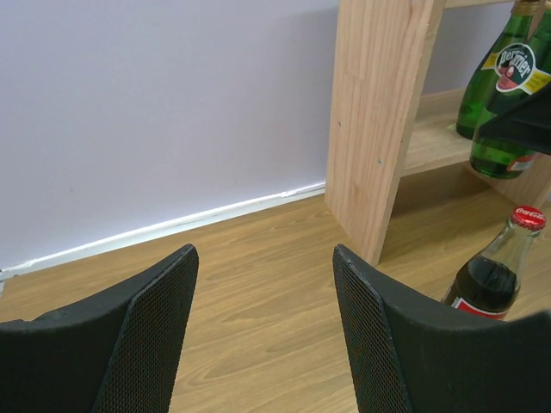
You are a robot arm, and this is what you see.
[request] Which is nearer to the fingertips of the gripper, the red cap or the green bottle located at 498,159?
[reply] The red cap.
